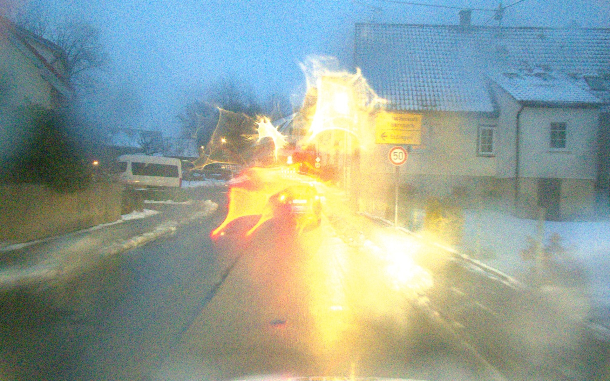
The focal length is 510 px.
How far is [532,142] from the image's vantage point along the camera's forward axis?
2112cm

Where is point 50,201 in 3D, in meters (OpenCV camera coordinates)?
(-6.11, 0.32, 12.10)

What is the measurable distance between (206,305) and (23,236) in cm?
636

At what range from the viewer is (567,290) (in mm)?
7063

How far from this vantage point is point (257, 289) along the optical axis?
24.8ft

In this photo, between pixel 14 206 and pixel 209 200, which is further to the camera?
pixel 209 200

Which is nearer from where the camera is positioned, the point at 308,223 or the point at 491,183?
the point at 308,223

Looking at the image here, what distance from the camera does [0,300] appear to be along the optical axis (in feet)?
22.9

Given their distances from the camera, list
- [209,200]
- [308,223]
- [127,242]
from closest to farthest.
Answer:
[127,242] < [308,223] < [209,200]

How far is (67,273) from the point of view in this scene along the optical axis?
889 centimetres

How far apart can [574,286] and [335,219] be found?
43.4 feet

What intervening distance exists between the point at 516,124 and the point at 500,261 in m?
14.8

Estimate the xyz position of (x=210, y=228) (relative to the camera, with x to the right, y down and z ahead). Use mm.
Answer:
(-3216, 1261, 16593)

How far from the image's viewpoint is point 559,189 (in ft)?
69.1

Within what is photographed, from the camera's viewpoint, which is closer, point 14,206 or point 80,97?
point 14,206

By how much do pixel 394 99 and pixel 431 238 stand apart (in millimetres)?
5338

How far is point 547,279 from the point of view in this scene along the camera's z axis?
739 centimetres

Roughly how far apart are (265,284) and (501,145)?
18795 millimetres

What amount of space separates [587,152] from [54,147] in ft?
64.4

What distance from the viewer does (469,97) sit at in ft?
80.1

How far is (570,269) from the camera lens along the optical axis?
23.5 ft

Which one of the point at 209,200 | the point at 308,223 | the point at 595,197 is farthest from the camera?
the point at 209,200

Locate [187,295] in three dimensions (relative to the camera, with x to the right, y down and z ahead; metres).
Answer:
(-1.69, 1.42, 7.06)
